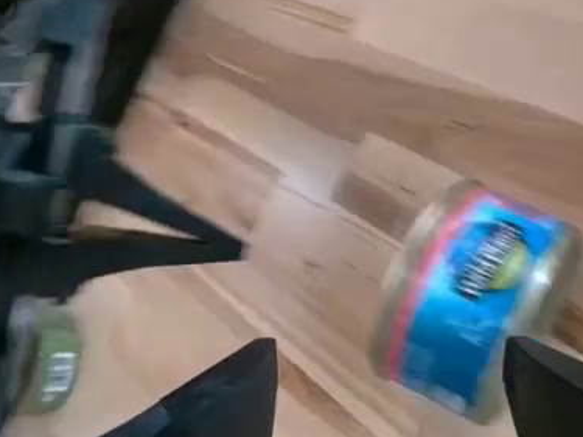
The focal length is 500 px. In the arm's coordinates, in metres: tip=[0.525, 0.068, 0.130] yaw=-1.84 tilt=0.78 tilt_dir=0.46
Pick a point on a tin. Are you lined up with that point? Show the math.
Tin: at (481, 276)
Going straight down, the gripper lands at: (489, 360)
Error right in the picture ≈ 0.001 m
Error up in the picture ≈ 0.026 m
Picture right, in the arm's axes = (cos(yaw), sin(yaw)) = (cos(-1.84), sin(-1.84)) = (-0.266, -0.964)
Picture up, in the arm's axes = (-sin(yaw), cos(yaw)) = (0.964, -0.266)
Move = error right * picture right + error up * picture up = 0.001 * (-0.266, -0.964) + 0.026 * (0.964, -0.266) = (0.025, -0.008) m
Goal = tip + move = (0.525, 0.068) + (0.025, -0.008) = (0.550, 0.060) m
Length of the move = sqrt(0.025^2 + (-0.008)^2) = 0.026 m
Lined up (within 0.02 m)? 0.026 >= 0.02, so no
